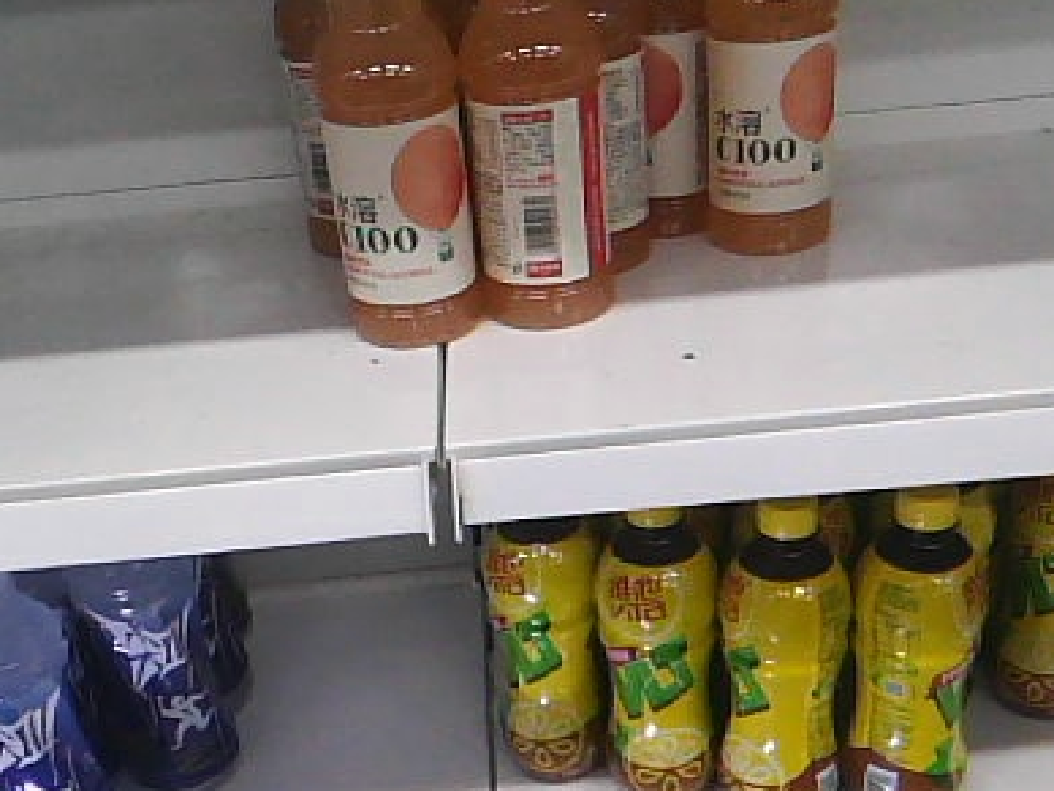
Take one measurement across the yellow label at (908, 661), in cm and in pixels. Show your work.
Real span: about 5.7 cm
Edges: (858, 656), (971, 668)
Span in the image = sqrt((971 - 858)^2 + (668 - 656)^2) = 114 px
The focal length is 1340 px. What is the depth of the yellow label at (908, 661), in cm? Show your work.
Depth = focal length * real span / span in the image = 1340 * 5.7 / 114 = 67.0 cm
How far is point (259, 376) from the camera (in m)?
0.63
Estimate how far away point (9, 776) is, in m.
0.72
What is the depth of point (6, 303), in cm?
73.3
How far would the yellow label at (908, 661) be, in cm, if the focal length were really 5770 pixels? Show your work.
Depth = focal length * real span / span in the image = 5770 * 5.7 / 114 = 288.5 cm
